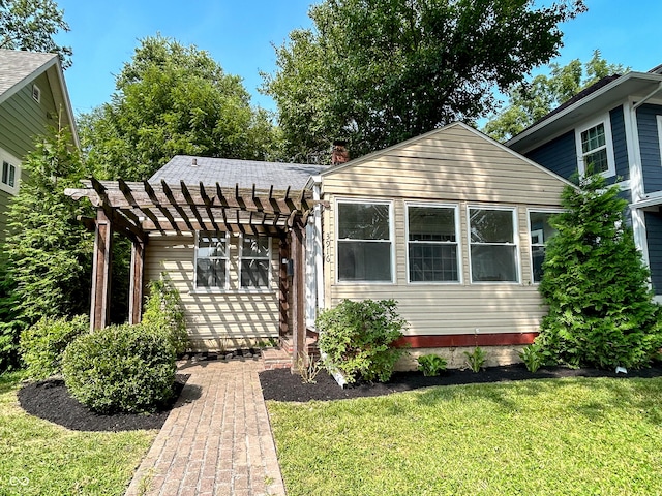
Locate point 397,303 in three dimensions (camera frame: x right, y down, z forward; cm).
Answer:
(120, 100, 689)

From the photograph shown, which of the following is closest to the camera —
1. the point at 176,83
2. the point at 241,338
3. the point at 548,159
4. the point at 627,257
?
the point at 627,257

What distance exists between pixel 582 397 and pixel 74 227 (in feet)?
30.8

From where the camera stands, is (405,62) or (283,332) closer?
(283,332)

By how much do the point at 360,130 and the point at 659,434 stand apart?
1366 centimetres

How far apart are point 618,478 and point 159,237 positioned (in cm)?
897

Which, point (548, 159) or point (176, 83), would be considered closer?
point (548, 159)

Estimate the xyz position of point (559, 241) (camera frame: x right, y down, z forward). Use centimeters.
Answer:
(441, -13, 741)

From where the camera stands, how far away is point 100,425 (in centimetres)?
438

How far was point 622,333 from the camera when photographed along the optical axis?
22.0 feet

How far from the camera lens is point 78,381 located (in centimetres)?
465

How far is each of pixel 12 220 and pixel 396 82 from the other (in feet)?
38.3

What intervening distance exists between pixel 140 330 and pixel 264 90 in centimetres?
1956

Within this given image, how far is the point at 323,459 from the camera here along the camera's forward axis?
11.3 feet

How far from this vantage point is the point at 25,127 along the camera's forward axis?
35.2 ft

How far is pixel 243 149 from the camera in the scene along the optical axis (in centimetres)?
2178

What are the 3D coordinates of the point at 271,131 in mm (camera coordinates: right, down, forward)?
(-3718, -7274, 23953)

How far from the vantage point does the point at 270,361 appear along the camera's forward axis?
282 inches

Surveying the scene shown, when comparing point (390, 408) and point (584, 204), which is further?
point (584, 204)

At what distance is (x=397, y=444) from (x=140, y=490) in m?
2.27

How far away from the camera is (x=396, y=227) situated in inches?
281

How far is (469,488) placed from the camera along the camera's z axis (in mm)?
2965

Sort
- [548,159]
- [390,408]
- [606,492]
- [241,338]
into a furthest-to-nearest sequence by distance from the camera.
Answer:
[548,159], [241,338], [390,408], [606,492]
